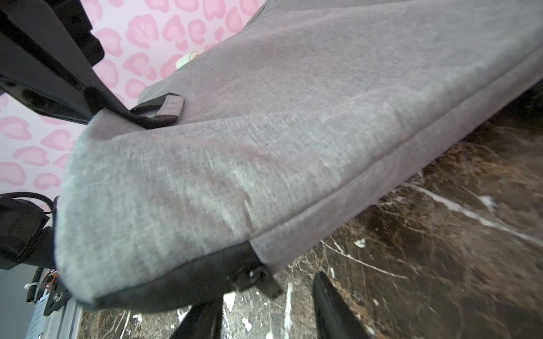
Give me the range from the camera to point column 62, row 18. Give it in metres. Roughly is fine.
0.14m

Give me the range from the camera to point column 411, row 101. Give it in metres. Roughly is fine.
0.10m

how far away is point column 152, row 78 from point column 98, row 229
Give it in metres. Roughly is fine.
0.67m

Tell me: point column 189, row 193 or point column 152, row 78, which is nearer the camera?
Point column 189, row 193

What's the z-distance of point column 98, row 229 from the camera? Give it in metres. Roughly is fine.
0.06m

